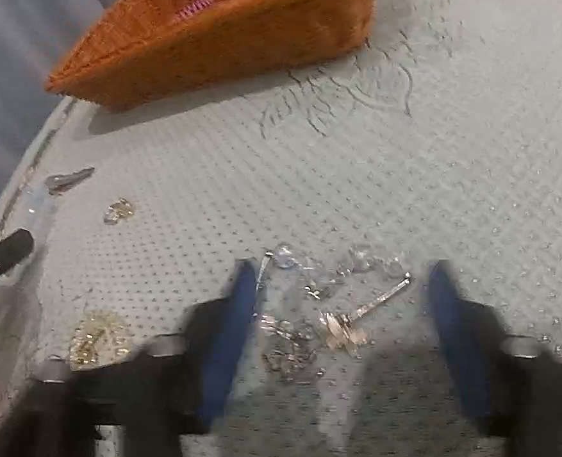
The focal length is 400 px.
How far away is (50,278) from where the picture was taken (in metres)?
0.240

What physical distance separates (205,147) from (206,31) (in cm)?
6.7

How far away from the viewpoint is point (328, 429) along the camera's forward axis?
0.391ft

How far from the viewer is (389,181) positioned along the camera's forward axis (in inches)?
6.17

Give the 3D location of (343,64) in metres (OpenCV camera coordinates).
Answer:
(0.035, -0.095, 0.213)

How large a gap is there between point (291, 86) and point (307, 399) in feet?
0.566

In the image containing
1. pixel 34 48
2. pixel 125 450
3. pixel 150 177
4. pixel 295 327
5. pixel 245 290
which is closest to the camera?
pixel 125 450

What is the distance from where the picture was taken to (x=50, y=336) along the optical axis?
0.210 m

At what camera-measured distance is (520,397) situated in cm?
6.1

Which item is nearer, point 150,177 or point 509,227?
point 509,227

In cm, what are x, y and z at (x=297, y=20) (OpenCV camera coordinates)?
(0.6, -10.6, 18.3)

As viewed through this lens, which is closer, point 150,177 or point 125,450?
point 125,450

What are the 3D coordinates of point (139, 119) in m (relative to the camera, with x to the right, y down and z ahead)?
(-0.115, -0.082, 0.292)

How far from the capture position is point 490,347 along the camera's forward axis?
0.077 m

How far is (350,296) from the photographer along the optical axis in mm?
139

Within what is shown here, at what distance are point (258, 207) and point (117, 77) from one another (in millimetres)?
163

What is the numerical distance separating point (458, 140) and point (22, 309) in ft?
0.983

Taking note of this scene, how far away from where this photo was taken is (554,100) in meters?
0.139

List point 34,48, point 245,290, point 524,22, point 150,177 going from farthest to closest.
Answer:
point 34,48
point 150,177
point 524,22
point 245,290

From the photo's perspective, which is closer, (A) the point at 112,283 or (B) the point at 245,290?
(B) the point at 245,290

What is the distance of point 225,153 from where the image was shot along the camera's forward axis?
0.215m

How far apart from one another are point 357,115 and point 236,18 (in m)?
0.080

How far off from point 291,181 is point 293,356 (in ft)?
0.264
